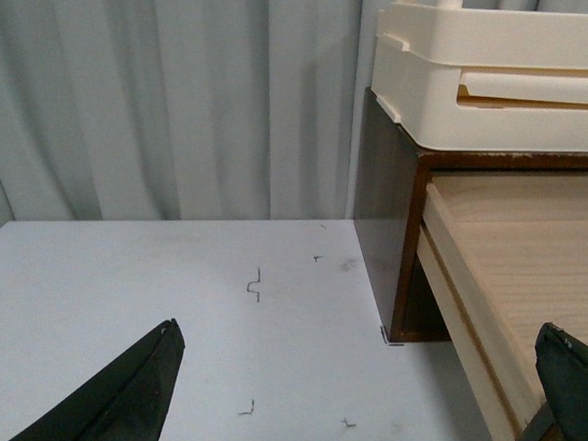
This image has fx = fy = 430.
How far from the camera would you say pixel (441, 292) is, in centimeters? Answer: Roughly 32.0 centimeters
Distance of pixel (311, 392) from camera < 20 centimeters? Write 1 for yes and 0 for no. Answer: 0
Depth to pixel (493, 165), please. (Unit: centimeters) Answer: Roughly 34.1 centimeters
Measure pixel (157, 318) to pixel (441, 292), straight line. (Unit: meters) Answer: Roughly 0.324 meters
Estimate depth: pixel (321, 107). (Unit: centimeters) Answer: Roughly 60.2 centimeters
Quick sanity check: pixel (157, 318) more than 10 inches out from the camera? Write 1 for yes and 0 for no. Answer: 1
